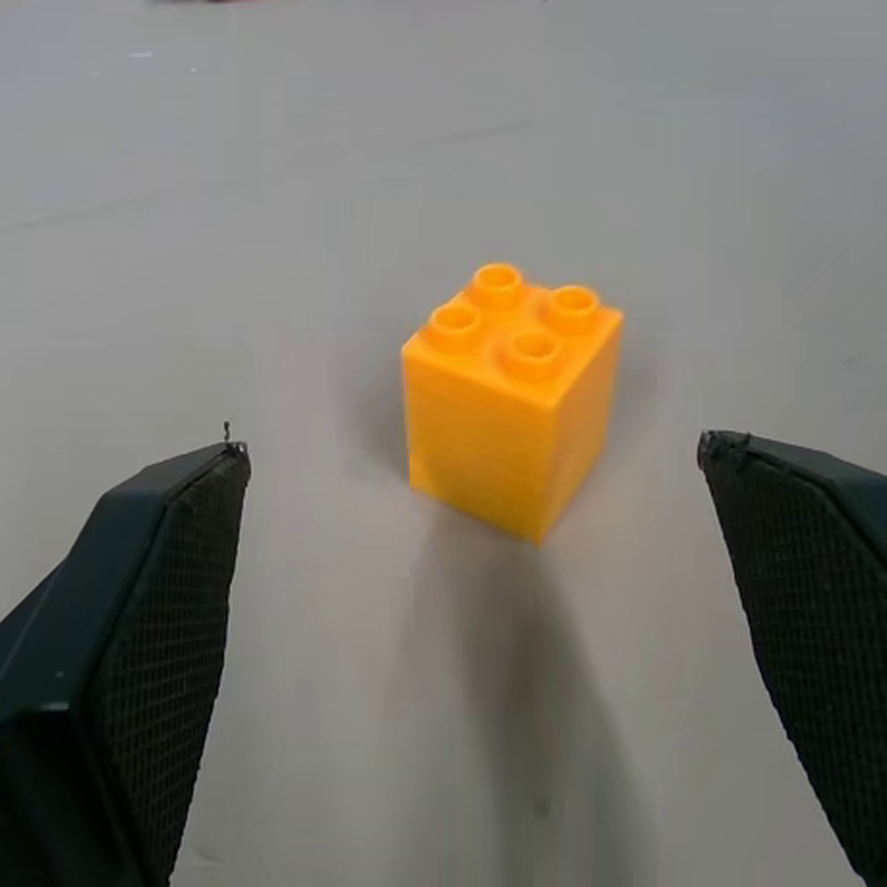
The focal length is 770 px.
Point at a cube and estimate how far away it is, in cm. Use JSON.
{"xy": [511, 400], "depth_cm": 13.9}
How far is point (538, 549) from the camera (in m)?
0.154
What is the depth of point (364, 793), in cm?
12.0
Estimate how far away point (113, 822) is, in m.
0.061
